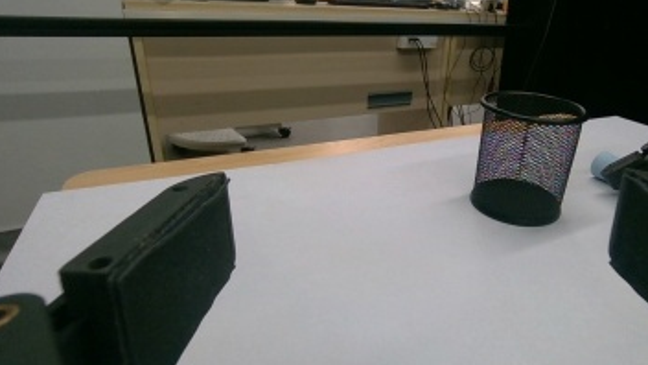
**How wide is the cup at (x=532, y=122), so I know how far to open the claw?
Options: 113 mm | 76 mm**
76 mm

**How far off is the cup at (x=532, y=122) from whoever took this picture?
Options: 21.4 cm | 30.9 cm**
30.9 cm

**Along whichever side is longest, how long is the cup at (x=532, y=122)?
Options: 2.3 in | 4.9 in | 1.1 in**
4.9 in

